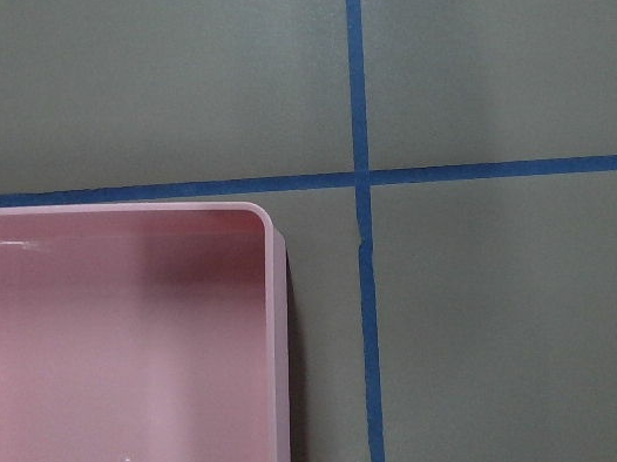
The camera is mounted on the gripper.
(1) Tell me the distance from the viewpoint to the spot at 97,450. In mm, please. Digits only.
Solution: 384
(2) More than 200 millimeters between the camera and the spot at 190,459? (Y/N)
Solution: Y
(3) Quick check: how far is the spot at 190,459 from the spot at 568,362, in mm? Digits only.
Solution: 261
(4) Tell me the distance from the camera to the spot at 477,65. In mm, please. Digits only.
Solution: 367
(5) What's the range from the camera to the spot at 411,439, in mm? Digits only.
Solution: 365
